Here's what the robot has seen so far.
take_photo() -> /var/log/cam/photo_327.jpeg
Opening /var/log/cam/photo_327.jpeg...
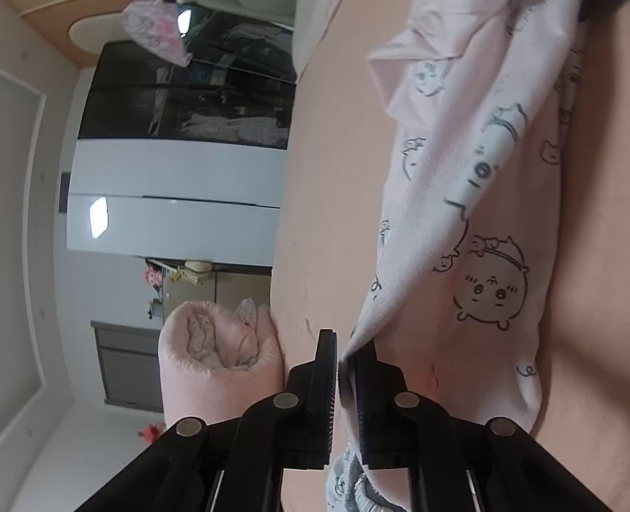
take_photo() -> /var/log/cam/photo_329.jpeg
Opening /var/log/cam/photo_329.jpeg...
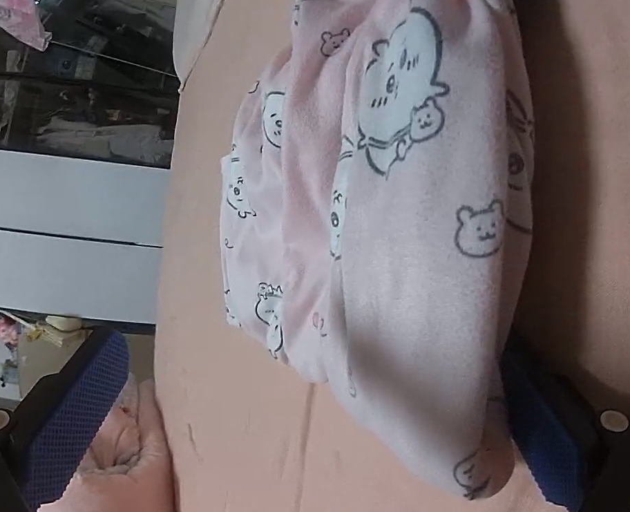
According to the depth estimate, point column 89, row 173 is 1.74 m from the camera.
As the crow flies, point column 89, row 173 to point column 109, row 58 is 0.60 m.
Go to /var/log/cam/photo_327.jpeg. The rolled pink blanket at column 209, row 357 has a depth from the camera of 0.88 m.
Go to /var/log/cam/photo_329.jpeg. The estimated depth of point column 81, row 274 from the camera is 1.72 m.
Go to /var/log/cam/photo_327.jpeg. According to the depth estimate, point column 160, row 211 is 1.74 m from the camera.
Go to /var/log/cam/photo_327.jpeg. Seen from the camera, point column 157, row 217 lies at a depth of 1.74 m.
